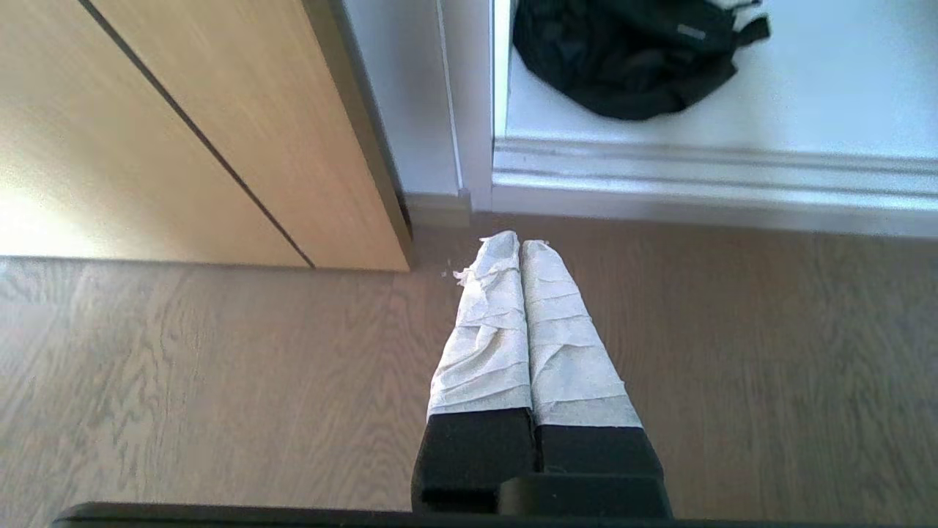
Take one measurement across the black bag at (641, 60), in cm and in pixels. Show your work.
Real size: about 33.4 cm
Edges: (523, 60), (731, 60)
Apparent size = 731 - 523 = 208 px
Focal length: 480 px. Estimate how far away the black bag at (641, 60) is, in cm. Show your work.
Depth = focal length * real size / apparent size = 480 * 33.4 / 208 = 77.1 cm
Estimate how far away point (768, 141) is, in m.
0.765
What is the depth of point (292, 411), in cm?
69.1
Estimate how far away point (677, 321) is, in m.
0.731
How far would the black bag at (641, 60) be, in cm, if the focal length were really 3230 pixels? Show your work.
Depth = focal length * real size / apparent size = 3230 * 33.4 / 208 = 518.7 cm
